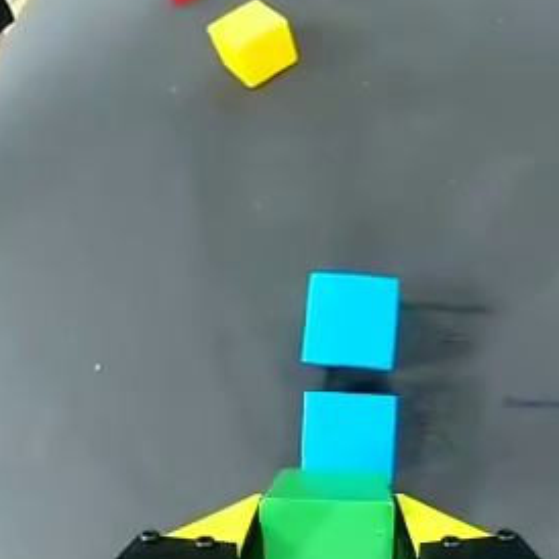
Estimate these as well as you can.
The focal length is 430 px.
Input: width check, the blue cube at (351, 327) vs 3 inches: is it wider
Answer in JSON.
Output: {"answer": false}
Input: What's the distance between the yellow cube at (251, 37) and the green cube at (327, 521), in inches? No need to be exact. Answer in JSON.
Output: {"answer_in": 8}
